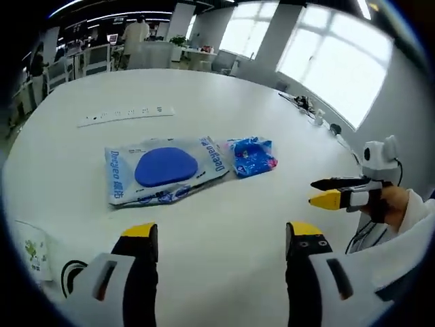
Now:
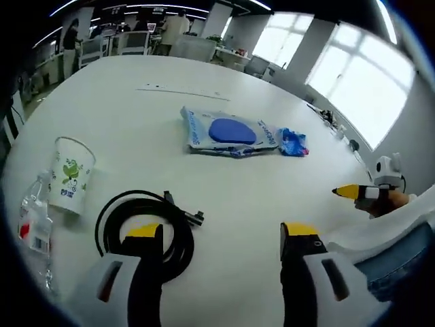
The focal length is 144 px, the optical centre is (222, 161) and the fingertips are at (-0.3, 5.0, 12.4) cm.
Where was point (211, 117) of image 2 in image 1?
[141, 151]
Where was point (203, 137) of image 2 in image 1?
[128, 184]
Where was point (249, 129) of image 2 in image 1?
[189, 155]
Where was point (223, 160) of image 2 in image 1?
[154, 210]
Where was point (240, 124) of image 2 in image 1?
[176, 151]
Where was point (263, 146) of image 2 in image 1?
[204, 180]
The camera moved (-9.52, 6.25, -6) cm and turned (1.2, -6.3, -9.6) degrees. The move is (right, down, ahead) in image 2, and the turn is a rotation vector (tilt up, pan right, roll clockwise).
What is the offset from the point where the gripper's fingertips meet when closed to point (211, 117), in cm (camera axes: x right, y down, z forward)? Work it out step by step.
Match in image 1: (141, 151)
Lens distortion: too large to triangulate
Depth ~ 30.4 cm
Right of the camera ~ -2.4 cm
Down from the camera ~ -9.7 cm
Offset = (right, down, depth) - fingertips = (-2.4, -9.7, 30.4) - (-0.3, 5.0, 12.4) = (-2.1, -14.7, 18.0) cm
Between the fingers? no
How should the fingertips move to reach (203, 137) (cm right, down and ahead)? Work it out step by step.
Match in image 1: (128, 184)
Lens distortion: too large to triangulate
Depth ~ 26.3 cm
Right of the camera = (x - centre x) * depth / focal length = (203 - 222) * 26.3 / 144 = -3.5 cm
Down from the camera = (y - centre y) * depth / focal length = (137 - 161) * 26.3 / 144 = -4.4 cm
Offset = (right, down, depth) - fingertips = (-3.5, -4.4, 26.3) - (-0.3, 5.0, 12.4) = (-3.2, -9.4, 13.9) cm
Between the fingers? no
